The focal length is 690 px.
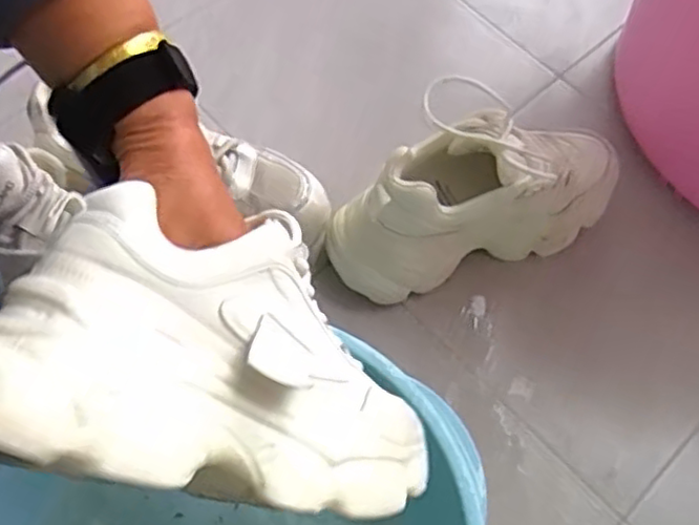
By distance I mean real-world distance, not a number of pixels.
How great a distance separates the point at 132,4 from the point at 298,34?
43.0 cm

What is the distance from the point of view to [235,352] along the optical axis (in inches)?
12.00

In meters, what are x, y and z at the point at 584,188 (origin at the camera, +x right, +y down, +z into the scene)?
(0.190, -0.060, 0.559)

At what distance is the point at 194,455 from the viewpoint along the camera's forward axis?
27.6 centimetres

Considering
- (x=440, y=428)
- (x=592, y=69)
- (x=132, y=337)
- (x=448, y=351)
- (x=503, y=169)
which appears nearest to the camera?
(x=132, y=337)

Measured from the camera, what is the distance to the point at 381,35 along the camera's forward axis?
731 millimetres

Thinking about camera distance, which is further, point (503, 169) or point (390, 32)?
point (390, 32)

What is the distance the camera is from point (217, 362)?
0.976 ft

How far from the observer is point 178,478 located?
0.268 meters

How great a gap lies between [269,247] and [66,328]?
3.90 inches

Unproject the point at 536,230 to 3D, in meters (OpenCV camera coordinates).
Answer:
(0.155, -0.027, 0.571)

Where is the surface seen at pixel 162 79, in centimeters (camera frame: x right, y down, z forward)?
(-9.0, -8.8, 33.1)

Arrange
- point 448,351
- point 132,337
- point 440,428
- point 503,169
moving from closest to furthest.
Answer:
point 132,337 < point 440,428 < point 503,169 < point 448,351

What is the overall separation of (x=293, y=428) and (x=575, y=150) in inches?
14.76

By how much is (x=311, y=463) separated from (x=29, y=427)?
120mm

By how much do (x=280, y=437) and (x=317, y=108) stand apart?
48.1cm

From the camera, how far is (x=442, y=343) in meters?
0.569

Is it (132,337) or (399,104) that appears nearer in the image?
(132,337)

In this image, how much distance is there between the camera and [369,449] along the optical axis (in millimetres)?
328

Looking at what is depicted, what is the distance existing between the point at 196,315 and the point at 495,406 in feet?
1.064

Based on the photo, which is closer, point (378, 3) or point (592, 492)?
point (592, 492)

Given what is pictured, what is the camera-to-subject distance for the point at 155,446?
261mm

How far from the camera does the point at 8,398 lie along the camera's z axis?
23.9 cm
